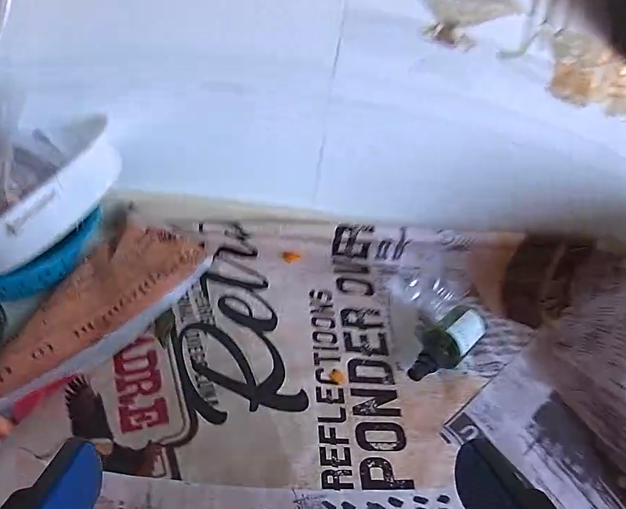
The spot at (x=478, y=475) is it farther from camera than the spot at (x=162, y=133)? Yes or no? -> No.
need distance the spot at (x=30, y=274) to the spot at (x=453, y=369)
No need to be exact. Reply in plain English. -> Taking depth into account, the spot at (x=30, y=274) and the spot at (x=453, y=369) are 38cm apart.
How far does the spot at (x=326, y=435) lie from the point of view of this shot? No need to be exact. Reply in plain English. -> The estimated depth of the spot at (x=326, y=435) from the camera is 29cm.
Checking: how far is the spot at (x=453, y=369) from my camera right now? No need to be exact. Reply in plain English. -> By my estimate, the spot at (x=453, y=369) is 36cm from the camera.
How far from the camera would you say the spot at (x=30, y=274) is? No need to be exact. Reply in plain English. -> The spot at (x=30, y=274) is at a depth of 32cm.
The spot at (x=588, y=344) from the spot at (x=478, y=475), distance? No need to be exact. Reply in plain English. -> In the real scene, the spot at (x=588, y=344) and the spot at (x=478, y=475) are separated by 36cm, point to point.
